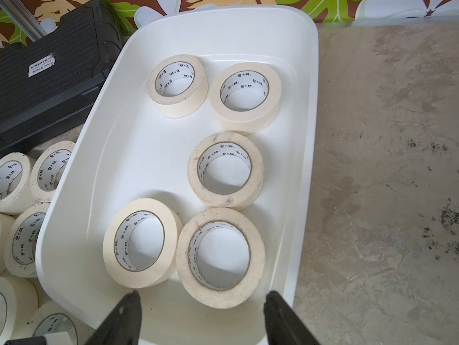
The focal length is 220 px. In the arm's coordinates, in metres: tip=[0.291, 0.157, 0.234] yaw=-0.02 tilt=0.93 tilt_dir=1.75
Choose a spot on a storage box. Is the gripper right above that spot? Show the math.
Storage box: at (118, 147)
Spot straight below the gripper: (238, 297)
Gap right in the image ≈ -0.206 m
Gap up in the image ≈ 0.227 m
Image right, in the arm's axes = (cos(yaw), sin(yaw)) = (cos(-0.02), sin(-0.02)) = (1.000, -0.020)
Image up, in the arm's axes = (-sin(yaw), cos(yaw)) = (0.020, 1.000)
Move = gap right · image right + gap up · image up = -0.206 · (1.000, -0.020) + 0.227 · (0.020, 1.000) = (-0.201, 0.231) m
Target = tip + move = (0.291, 0.157) + (-0.201, 0.231) = (0.090, 0.388) m
Length of the move = √((-0.201)² + 0.231²) = 0.306 m
Lined up (within 0.02 m)? 0.306 ≥ 0.02, so no
